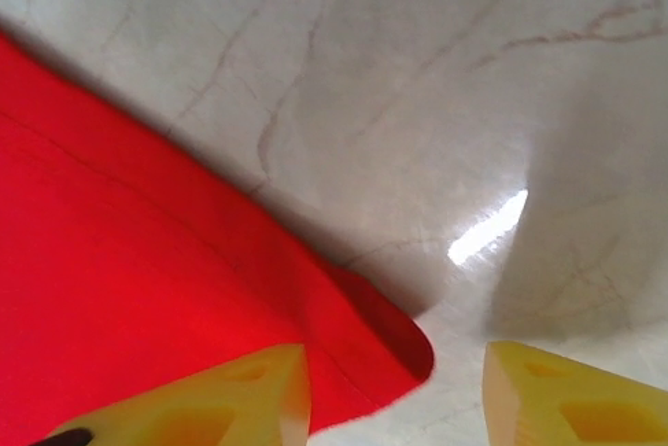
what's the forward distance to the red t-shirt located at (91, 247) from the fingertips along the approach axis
1.7 cm more.
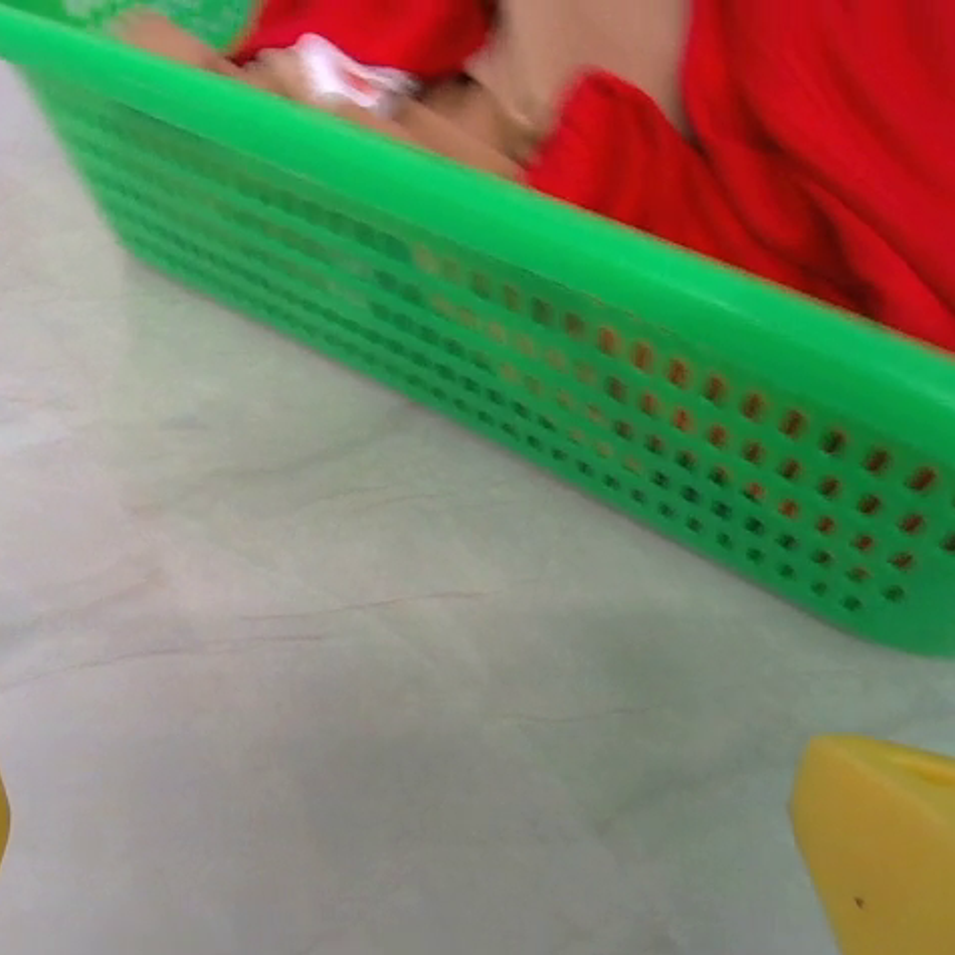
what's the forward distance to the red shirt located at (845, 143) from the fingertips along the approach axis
9.9 cm more.
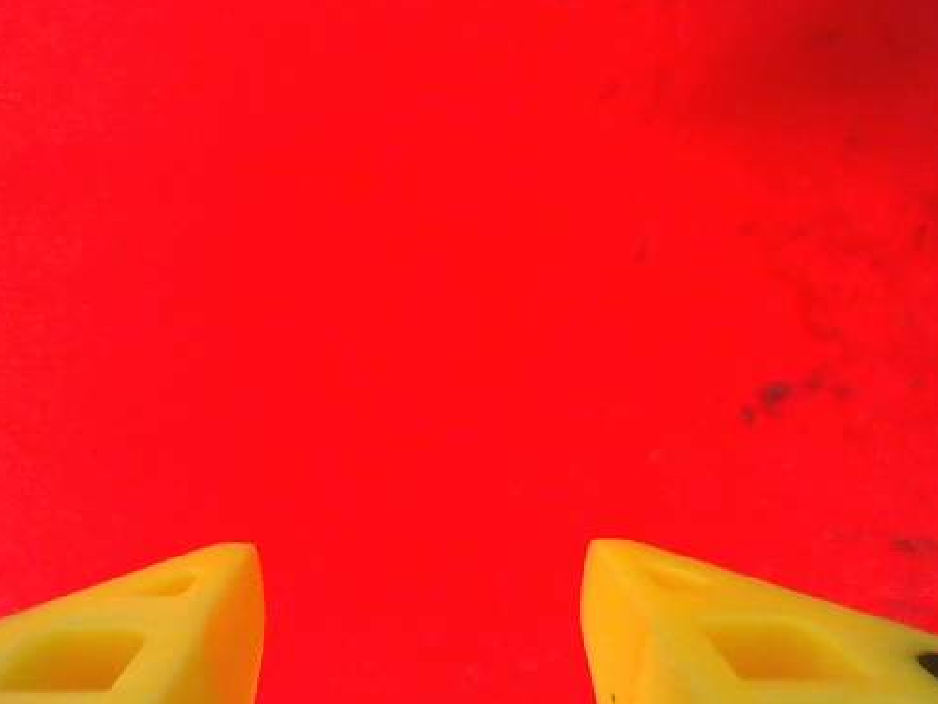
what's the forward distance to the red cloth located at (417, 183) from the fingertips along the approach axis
12.0 cm more.
